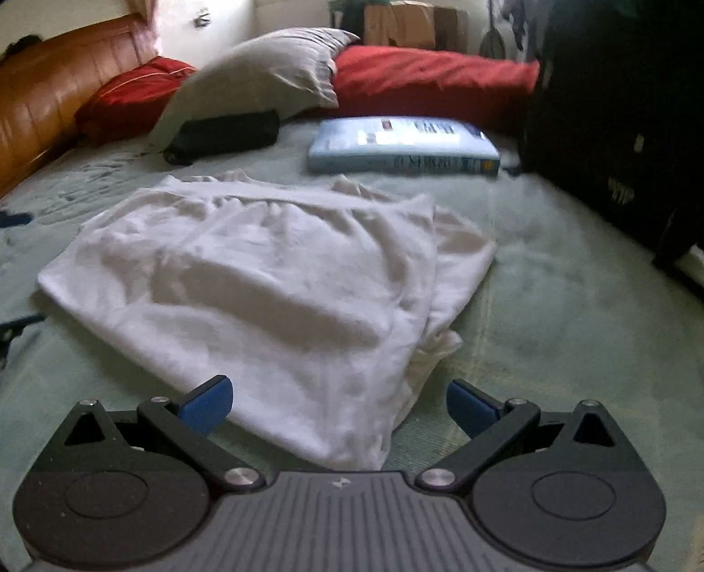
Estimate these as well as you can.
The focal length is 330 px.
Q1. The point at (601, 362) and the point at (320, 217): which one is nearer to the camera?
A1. The point at (601, 362)

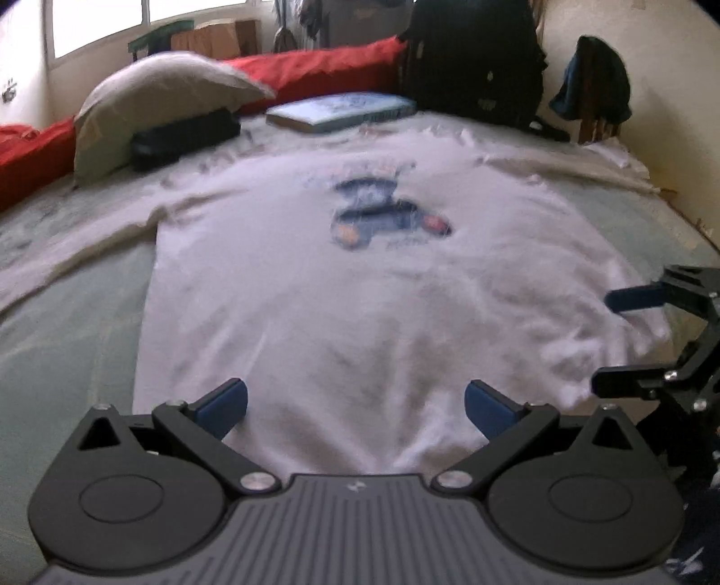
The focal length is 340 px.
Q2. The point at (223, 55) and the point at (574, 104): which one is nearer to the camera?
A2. The point at (574, 104)

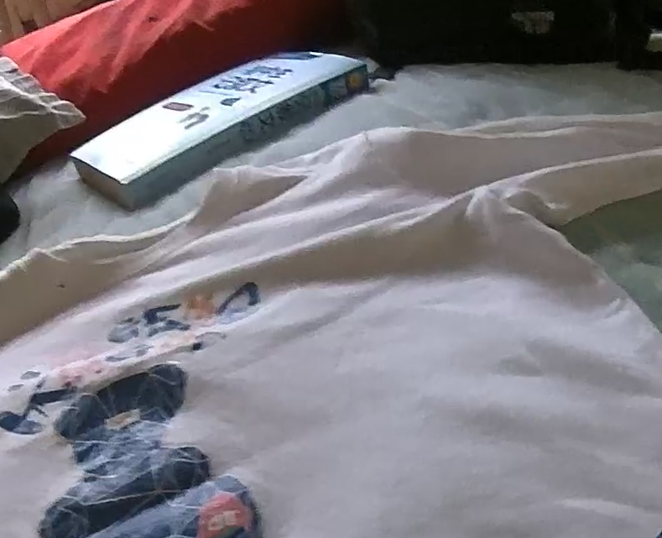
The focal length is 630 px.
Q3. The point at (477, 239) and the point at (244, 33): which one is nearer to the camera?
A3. The point at (477, 239)

